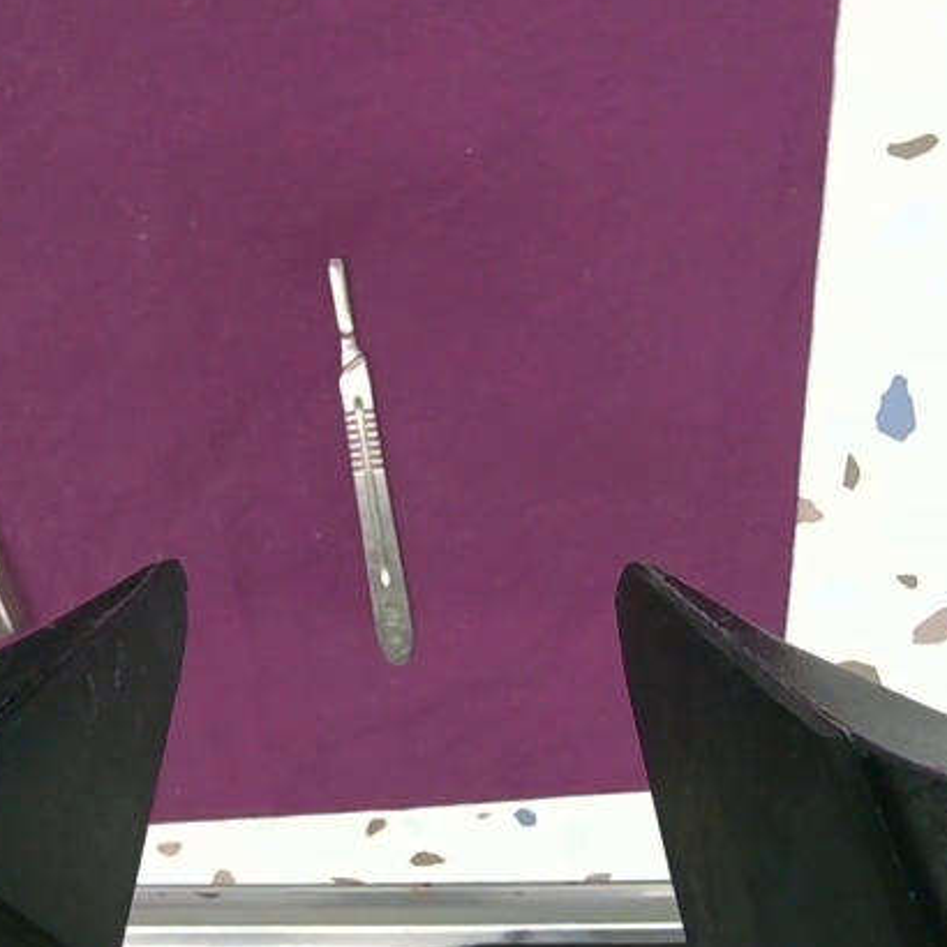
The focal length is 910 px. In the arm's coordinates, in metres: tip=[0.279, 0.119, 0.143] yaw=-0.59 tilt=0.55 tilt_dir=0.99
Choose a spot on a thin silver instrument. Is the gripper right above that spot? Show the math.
Thin silver instrument: pixel (356, 398)
Where the gripper would land: (405, 395)
Gap right in the picture ≈ -0.015 m
Gap up in the picture ≈ -0.001 m
Picture right, in the arm's axes = (cos(yaw), sin(yaw)) = (cos(-0.59), sin(-0.59)) = (0.831, -0.556)
Picture up, in the arm's axes = (-sin(yaw), cos(yaw)) = (0.556, 0.831)
Move = gap right × picture right + gap up × picture up = -0.015 × (0.831, -0.556) + (-0.001) × (0.556, 0.831) = (-0.013, 0.008) m
Target = tip + move = (0.279, 0.119) + (-0.013, 0.008) = (0.266, 0.127) m
Distance to move = √((-0.013)² + 0.008²) = 0.015 m
Lined up (within 0.02 m)? 0.015 < 0.02, so yes
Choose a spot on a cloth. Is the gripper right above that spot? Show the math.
Cloth: pixel (116, 125)
Where the gripper would land: (405, 395)
Gap right in the picture ≈ -0.079 m
Gap up in the picture ≈ 0.077 m
Picture right, in the arm's axes = (cos(yaw), sin(yaw)) = (cos(-0.59), sin(-0.59)) = (0.831, -0.556)
Picture up, in the arm's axes = (-sin(yaw), cos(yaw)) = (0.556, 0.831)
Move = gap right × picture right + gap up × picture up = -0.079 × (0.831, -0.556) + 0.077 × (0.556, 0.831) = (-0.023, 0.108) m
Target = tip + move = (0.279, 0.119) + (-0.023, 0.108) = (0.256, 0.227) m
Distance to move = √((-0.023)² + 0.108²) = 0.110 m
Lined up (within 0.02 m)? 0.110 ≥ 0.02, so no
